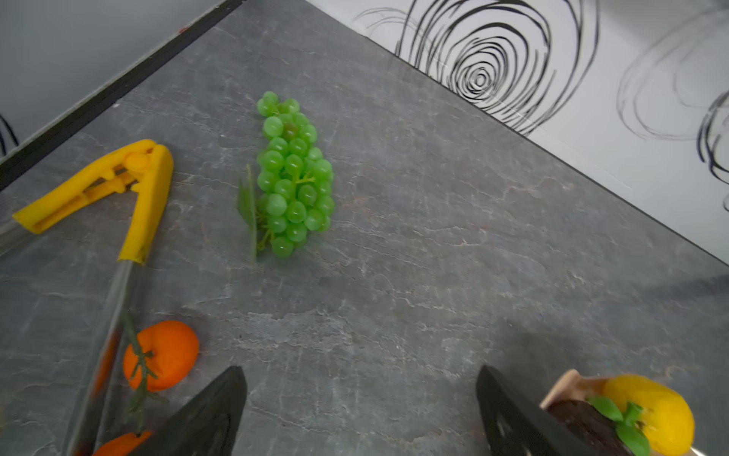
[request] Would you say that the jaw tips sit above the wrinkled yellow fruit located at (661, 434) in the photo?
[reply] Yes.
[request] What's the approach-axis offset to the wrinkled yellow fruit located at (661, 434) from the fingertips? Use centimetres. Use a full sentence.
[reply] Ignoring sideways offset, the wrinkled yellow fruit located at (661, 434) is ahead of the fingertips along the gripper's axis by 4.9 centimeters.
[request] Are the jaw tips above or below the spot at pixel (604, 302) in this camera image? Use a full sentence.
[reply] In the camera image, the jaw tips are below the spot at pixel (604, 302).
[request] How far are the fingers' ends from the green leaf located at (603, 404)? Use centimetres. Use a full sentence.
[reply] Measured from the fingertips, the green leaf located at (603, 404) is 23.5 centimeters away.
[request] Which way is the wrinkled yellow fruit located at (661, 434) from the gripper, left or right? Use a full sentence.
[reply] With respect to the fingers, the wrinkled yellow fruit located at (661, 434) is located on the right.
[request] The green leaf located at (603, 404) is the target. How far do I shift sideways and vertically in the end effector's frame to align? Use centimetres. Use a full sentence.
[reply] In the tool frame, pointing the fingers straight at the green leaf located at (603, 404) calls for a shift of 19.4 centimeters right and 11.7 centimeters down.
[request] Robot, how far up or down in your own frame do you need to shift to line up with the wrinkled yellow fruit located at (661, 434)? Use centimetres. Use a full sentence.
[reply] In the tool frame, the wrinkled yellow fruit located at (661, 434)'s up/down displacement from the approach line is 13.6 centimeters down.
